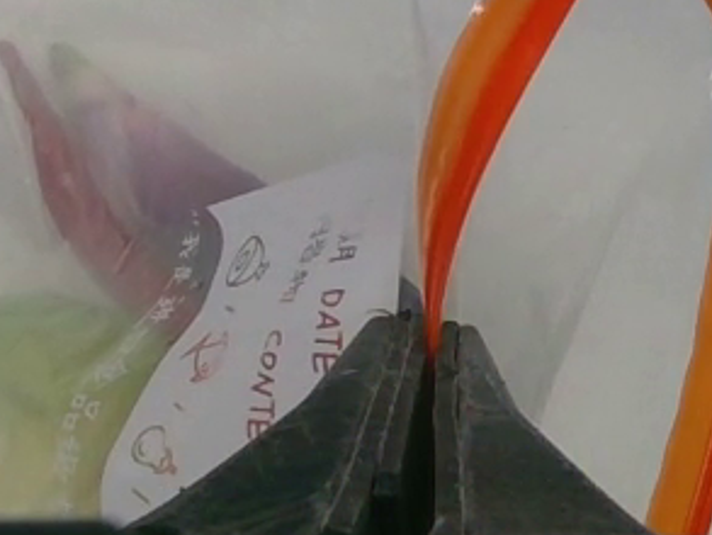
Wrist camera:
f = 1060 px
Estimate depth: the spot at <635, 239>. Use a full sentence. The spot at <635, 239> appears at a camera distance of 0.393 m.
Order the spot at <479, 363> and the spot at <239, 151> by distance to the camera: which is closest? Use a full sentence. Measured from the camera, the closer of the spot at <479, 363> and the spot at <239, 151> is the spot at <479, 363>.
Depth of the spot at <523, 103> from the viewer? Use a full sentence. Relative to the camera, the spot at <523, 103> sits at a depth of 0.403 m.
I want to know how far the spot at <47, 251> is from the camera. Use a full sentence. Along the camera's viewing axis, the spot at <47, 251> is 0.353 m out.
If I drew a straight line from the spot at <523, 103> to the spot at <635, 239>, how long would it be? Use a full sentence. In the real scene, the spot at <523, 103> and the spot at <635, 239> are separated by 0.068 m, point to point.
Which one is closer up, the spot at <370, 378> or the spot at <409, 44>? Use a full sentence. In the comparison between the spot at <370, 378> and the spot at <409, 44>, the closer to the camera is the spot at <370, 378>.
